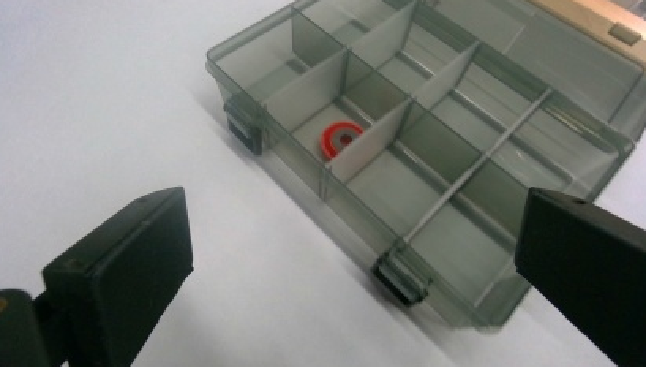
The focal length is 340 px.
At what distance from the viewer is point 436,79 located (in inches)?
7.52

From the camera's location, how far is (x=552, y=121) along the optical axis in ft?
0.737

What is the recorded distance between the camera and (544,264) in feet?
0.284

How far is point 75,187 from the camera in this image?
0.195 m

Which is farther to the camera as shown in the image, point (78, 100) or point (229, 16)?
point (229, 16)

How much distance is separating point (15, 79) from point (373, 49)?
23.8 centimetres

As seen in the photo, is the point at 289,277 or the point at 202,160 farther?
the point at 202,160

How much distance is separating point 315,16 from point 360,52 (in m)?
0.049

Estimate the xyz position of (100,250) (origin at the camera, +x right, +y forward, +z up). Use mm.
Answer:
(-40, 61, -12)

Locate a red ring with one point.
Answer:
(338, 138)

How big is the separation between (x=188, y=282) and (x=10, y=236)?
101 millimetres

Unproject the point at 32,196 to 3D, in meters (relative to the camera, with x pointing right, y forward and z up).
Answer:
(-0.165, 0.192, -0.008)

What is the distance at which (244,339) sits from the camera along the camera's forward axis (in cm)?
16.6

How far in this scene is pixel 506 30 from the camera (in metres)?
0.270

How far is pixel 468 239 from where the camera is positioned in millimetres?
193

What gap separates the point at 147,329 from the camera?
7.2 centimetres

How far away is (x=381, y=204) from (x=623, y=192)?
5.98 inches

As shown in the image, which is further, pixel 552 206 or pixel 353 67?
pixel 353 67
